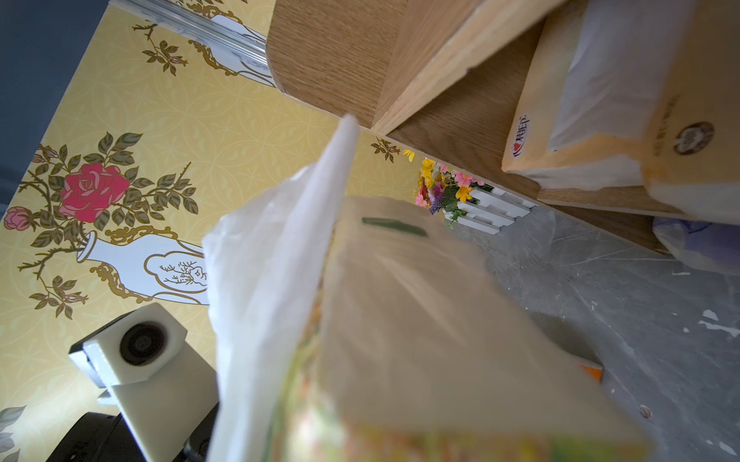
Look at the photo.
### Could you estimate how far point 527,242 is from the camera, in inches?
about 17.1 inches

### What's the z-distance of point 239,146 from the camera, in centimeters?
about 68.3 centimeters

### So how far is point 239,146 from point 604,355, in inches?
about 31.8 inches

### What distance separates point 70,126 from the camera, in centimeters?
about 57.7 centimeters

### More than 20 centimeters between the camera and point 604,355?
yes

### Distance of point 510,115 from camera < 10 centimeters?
no

